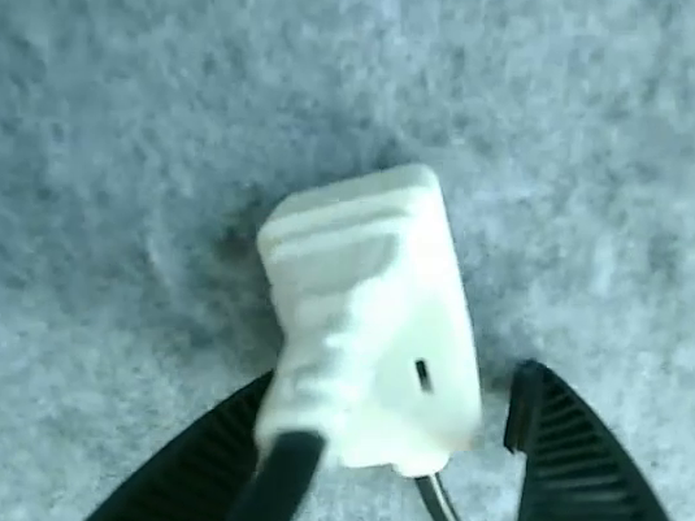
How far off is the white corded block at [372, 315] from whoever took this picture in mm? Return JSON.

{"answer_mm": 89}

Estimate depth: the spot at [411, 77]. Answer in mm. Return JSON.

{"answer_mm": 102}

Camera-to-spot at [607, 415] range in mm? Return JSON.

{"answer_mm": 132}

